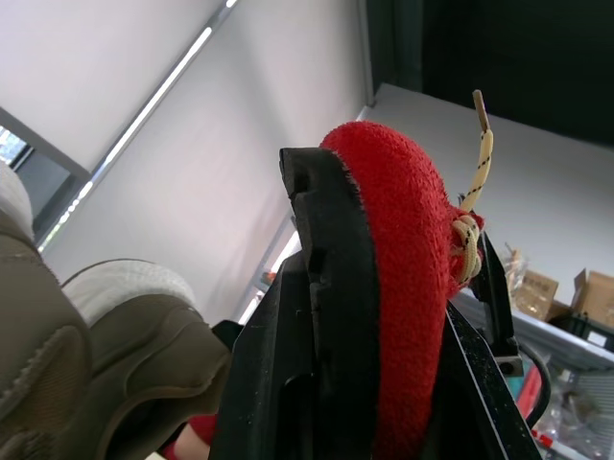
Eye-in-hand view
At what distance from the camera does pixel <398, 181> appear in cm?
6.4 cm
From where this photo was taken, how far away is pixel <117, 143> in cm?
102.0 cm
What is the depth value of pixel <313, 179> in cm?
7.0 cm
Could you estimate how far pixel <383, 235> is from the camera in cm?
6.1 cm
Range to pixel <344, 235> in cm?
6.2 cm
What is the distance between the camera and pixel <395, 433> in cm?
5.8 cm
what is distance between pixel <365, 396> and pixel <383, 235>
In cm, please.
2.5 cm
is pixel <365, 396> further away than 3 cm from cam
Yes
